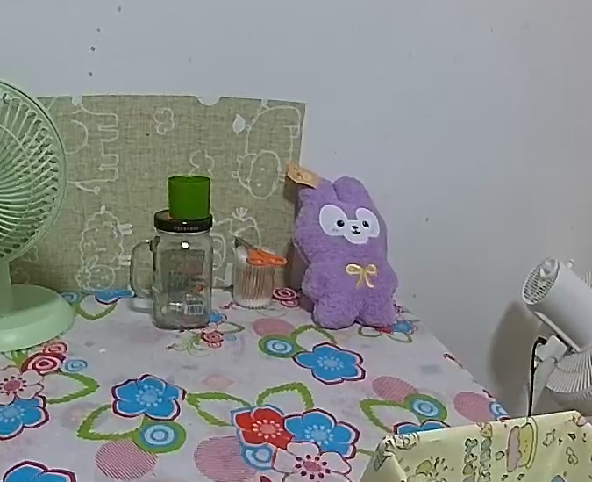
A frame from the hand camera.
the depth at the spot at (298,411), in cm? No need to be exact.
The camera is 52 centimetres from the spot at (298,411).
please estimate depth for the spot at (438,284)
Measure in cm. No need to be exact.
It's about 93 centimetres away.
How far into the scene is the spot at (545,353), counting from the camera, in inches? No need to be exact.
34 inches.
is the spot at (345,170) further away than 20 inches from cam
Yes
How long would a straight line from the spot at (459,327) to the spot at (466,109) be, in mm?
I'd say 390 millimetres.
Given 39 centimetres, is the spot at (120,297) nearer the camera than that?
No
